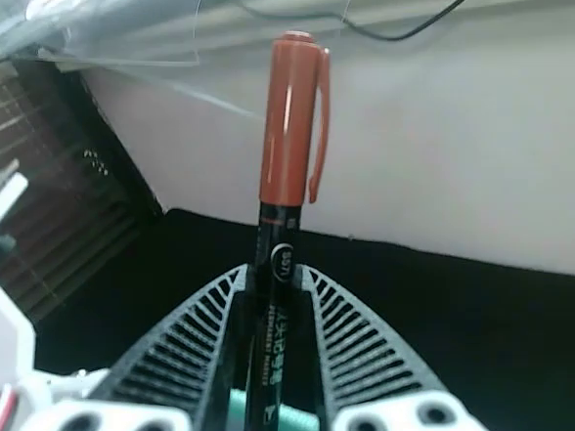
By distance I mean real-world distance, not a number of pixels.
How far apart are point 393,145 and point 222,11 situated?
179 mm

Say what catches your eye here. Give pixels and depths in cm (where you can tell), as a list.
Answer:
- pen (290,142)
- white wall (468,142): 34.6 cm

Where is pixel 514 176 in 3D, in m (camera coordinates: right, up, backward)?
(0.182, 0.031, -0.347)

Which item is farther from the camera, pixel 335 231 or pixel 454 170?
pixel 335 231

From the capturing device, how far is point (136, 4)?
37.9cm

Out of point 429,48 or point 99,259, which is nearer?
point 429,48

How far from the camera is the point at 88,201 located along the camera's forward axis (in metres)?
0.636

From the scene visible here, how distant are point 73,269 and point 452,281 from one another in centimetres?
49.7

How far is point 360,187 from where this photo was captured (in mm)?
444

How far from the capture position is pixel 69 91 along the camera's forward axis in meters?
0.597

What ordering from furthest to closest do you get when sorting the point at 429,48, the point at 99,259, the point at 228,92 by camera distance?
the point at 99,259 → the point at 228,92 → the point at 429,48

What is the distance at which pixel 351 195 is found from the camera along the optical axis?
46.0 centimetres

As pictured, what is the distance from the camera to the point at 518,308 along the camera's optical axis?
36.6cm

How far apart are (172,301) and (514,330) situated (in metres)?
0.371

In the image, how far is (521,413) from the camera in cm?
30.3

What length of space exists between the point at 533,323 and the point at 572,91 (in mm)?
181

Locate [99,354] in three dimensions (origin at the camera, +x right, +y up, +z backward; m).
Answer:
(-0.212, -0.157, -0.510)

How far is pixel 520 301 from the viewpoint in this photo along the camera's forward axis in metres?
0.370
